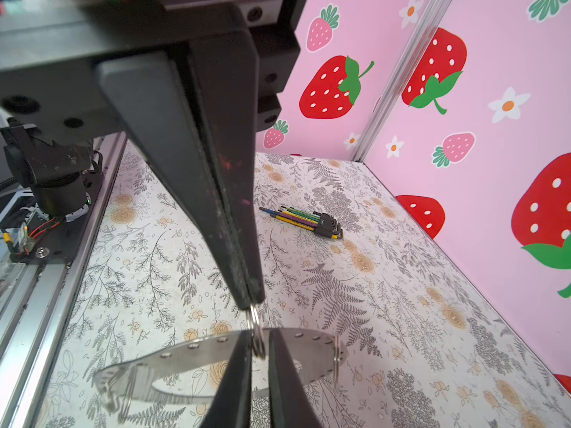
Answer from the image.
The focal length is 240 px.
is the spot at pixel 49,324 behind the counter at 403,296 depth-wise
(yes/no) No
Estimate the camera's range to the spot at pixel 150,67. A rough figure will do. It's 6 centimeters away.
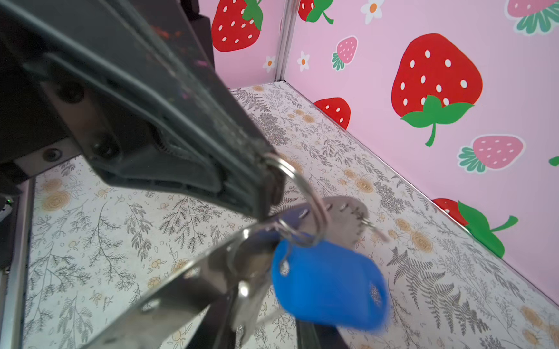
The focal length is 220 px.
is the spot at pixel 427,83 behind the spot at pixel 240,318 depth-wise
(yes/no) Yes
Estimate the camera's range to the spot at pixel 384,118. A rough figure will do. It's 59 centimeters away.
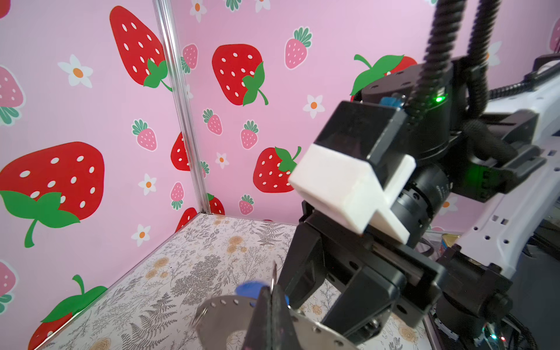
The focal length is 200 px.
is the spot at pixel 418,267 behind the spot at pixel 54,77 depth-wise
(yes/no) No
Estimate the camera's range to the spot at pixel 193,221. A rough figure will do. It's 76 centimeters away.
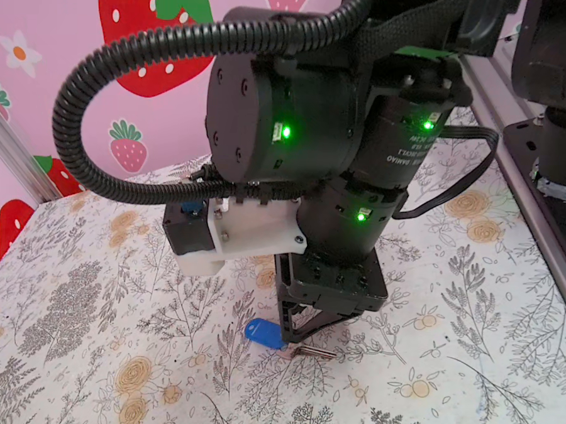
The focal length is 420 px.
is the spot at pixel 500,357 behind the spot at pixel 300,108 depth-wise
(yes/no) Yes
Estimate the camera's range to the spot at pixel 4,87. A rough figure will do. It's 71 centimeters away.
